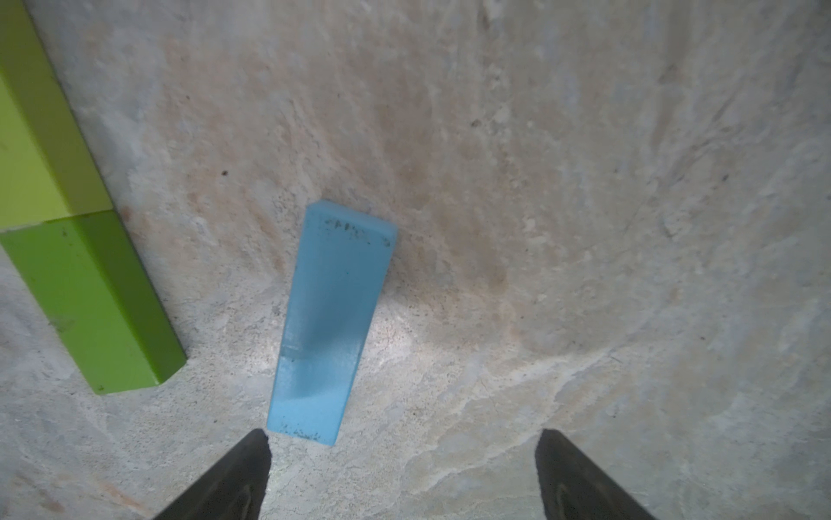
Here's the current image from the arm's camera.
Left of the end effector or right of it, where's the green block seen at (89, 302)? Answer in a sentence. The green block seen at (89, 302) is positioned to the gripper's left.
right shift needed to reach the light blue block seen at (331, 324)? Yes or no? No
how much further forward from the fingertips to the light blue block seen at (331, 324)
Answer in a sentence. To be level with the light blue block seen at (331, 324), the gripper must still advance 20 mm.
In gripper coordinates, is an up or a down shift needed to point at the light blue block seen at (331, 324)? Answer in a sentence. To aim directly at the light blue block seen at (331, 324), the end effector must shift, in its own frame, up.
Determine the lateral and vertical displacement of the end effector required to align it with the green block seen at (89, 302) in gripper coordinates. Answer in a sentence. The sideways and vertical offset from the gripper's axis to the green block seen at (89, 302) is 109 mm left and 36 mm up.
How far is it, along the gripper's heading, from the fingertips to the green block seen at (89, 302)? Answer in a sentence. In the pointing direction, the distance still to close between the jaws and the green block seen at (89, 302) is 22 mm.
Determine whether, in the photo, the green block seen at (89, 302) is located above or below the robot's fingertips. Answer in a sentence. The green block seen at (89, 302) appears above the robot's fingertips in the photo.
